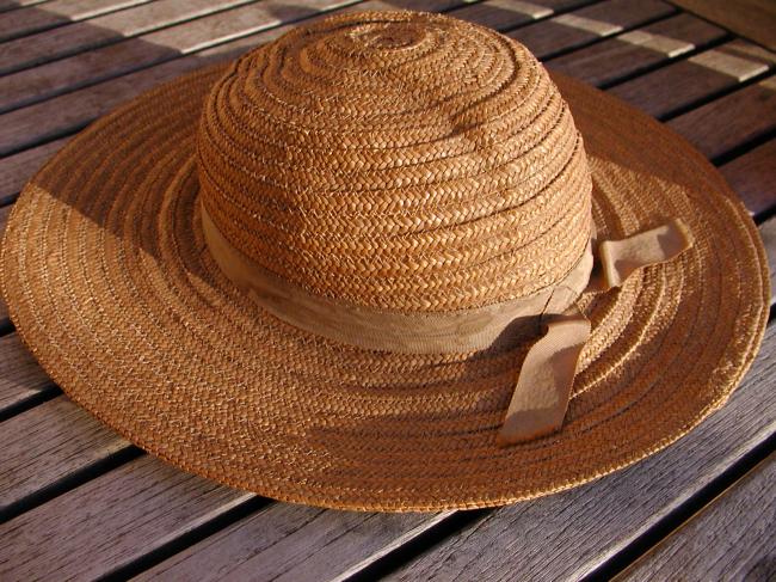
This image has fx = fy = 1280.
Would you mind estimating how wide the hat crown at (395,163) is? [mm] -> 180 mm
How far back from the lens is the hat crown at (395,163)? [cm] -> 56.5 cm
